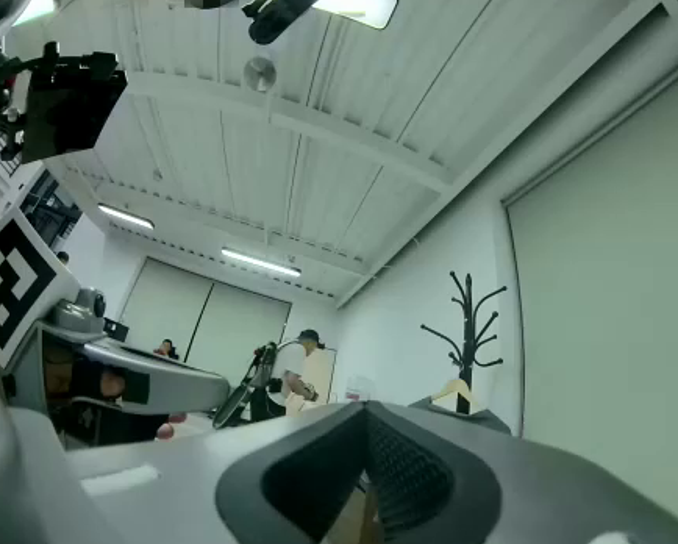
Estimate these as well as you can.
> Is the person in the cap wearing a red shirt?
No, it's white or light grey.
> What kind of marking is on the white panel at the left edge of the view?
A black-and-white square marker pattern
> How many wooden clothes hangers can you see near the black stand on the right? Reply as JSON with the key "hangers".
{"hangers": 1}
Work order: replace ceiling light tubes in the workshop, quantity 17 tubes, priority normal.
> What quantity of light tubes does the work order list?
17 tubes
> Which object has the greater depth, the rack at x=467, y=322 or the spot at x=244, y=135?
the spot at x=244, y=135
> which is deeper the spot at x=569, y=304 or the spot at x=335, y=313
the spot at x=335, y=313
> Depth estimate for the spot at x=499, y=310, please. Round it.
4 feet
